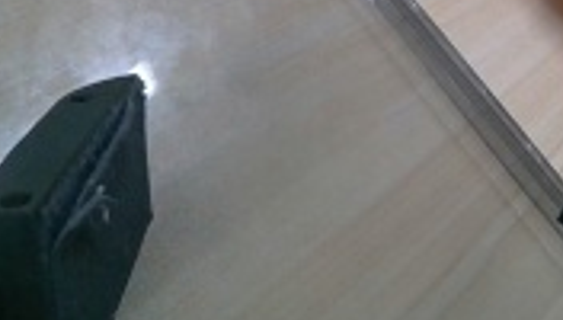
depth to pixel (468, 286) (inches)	6.3
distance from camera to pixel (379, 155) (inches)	6.4
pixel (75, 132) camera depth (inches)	3.3
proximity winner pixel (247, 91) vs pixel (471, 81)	pixel (247, 91)
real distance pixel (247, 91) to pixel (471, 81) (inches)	2.5
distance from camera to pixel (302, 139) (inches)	6.1
